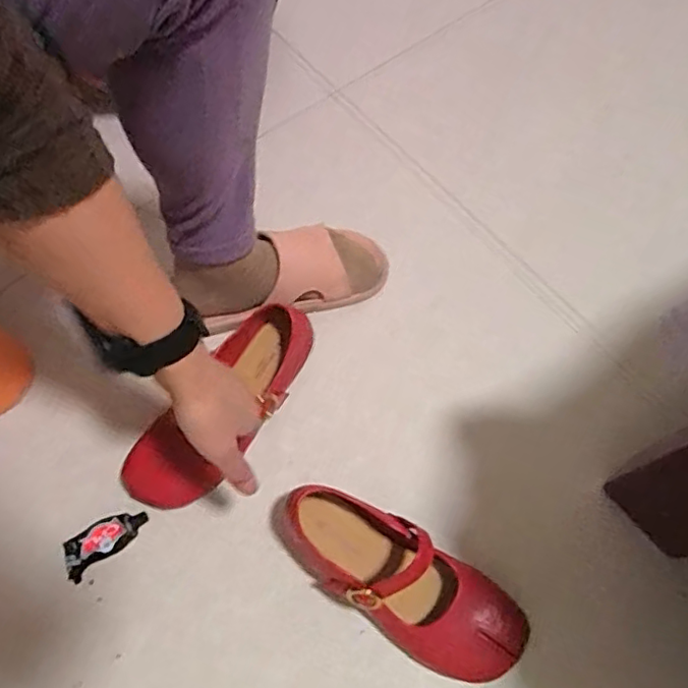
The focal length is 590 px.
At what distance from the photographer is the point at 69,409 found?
676 mm

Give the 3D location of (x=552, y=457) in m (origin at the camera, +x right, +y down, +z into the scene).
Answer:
(0.224, 0.122, 0.635)

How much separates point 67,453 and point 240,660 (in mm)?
287

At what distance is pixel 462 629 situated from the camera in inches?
20.62

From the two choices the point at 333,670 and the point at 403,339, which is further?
the point at 403,339

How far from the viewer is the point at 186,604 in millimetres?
584

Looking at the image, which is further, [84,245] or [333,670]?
[333,670]

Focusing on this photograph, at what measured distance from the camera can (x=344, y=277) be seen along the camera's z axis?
0.681m

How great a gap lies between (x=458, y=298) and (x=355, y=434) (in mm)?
223

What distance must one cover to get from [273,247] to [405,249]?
0.671ft

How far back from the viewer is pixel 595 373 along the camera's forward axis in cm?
67.9

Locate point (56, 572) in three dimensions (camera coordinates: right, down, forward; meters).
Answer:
(-0.290, 0.231, 0.595)

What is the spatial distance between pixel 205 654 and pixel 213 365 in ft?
0.987

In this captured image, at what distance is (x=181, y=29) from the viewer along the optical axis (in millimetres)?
356

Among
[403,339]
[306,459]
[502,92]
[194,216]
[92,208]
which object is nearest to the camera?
[92,208]

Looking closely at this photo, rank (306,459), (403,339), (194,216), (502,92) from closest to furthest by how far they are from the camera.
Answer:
1. (194,216)
2. (306,459)
3. (403,339)
4. (502,92)

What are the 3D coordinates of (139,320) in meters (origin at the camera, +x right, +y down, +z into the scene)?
(-0.133, -0.016, 0.385)

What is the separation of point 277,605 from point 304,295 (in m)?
0.332

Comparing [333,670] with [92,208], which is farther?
[333,670]

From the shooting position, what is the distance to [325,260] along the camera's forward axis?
680 mm

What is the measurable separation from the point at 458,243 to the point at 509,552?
386 mm

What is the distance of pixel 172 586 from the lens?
0.591 meters

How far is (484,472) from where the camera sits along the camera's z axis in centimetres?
64.6
